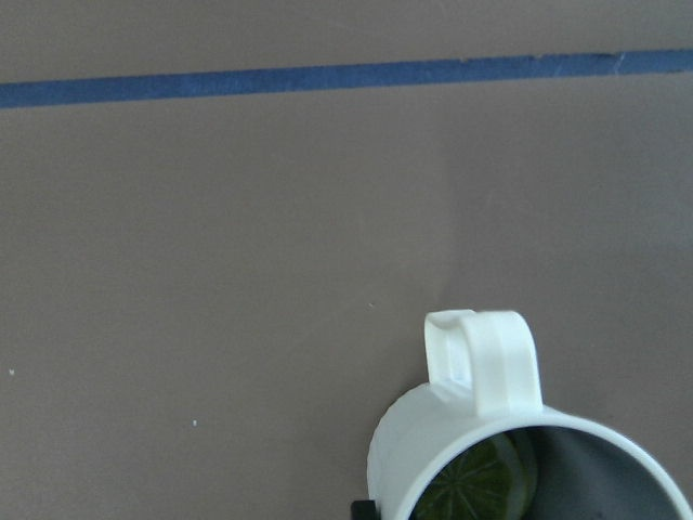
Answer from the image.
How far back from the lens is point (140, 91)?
Approximately 20.5 centimetres.
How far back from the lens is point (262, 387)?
Approximately 21.5 centimetres.
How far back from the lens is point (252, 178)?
Approximately 21.0 centimetres.
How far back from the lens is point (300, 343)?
Approximately 21.5 centimetres.
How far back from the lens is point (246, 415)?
Approximately 21.5 centimetres.
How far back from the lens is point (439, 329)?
Approximately 20.7 centimetres.
